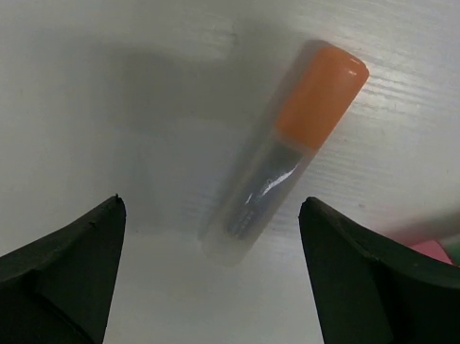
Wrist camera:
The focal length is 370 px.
The orange-capped white marker width (inches)?

Around 0.9 inches.

When you look at this picture and think about how far things are from the camera, which would you say is nearer, the orange-capped white marker or the pink eraser?

The orange-capped white marker.

What distance separates the orange-capped white marker at x=335, y=78 from the pink eraser at x=433, y=245 (inches)?

Around 3.7 inches.

